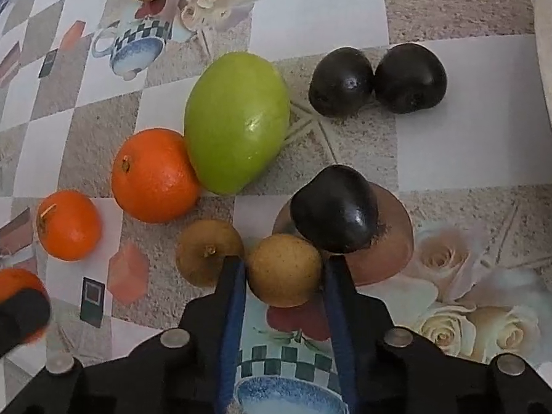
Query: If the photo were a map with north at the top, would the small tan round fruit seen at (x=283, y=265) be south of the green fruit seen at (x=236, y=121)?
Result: yes
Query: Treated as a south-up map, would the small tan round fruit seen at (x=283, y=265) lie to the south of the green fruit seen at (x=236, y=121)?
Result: no
